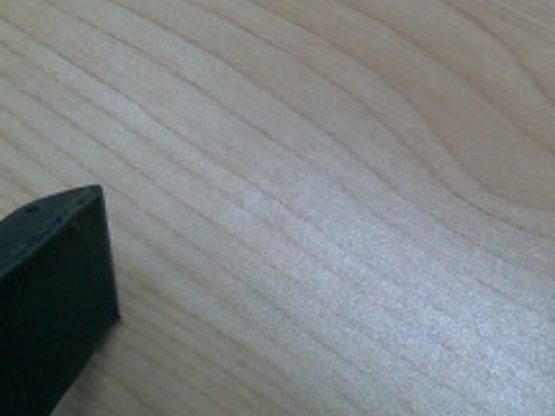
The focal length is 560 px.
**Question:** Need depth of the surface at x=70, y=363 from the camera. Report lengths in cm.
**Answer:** 7.7 centimetres, roughly.

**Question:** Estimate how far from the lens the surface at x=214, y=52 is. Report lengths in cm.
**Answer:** Approximately 12.1 centimetres.

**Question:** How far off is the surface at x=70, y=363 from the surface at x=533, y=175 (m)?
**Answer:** About 0.084 metres apart.

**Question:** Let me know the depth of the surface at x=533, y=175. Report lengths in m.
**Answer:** It's roughly 0.103 metres from the lens.

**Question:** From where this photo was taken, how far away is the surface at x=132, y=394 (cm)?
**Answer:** Somewhere near 9.5 centimetres.

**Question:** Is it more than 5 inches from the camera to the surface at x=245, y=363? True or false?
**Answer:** false

